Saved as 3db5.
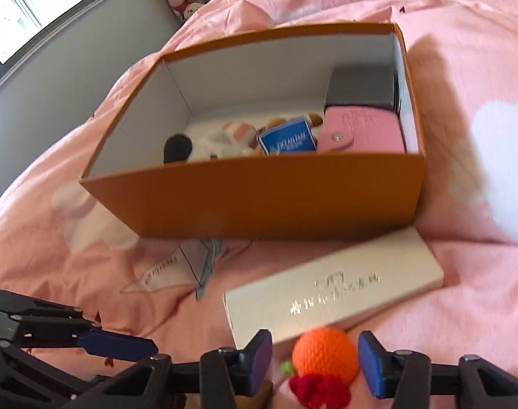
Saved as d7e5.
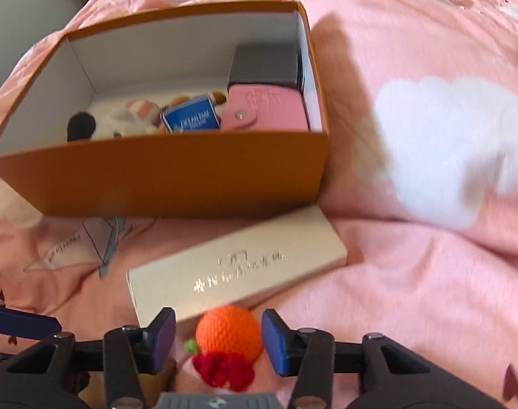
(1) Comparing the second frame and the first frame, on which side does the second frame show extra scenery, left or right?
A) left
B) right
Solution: B
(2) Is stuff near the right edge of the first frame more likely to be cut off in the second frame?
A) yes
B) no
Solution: B
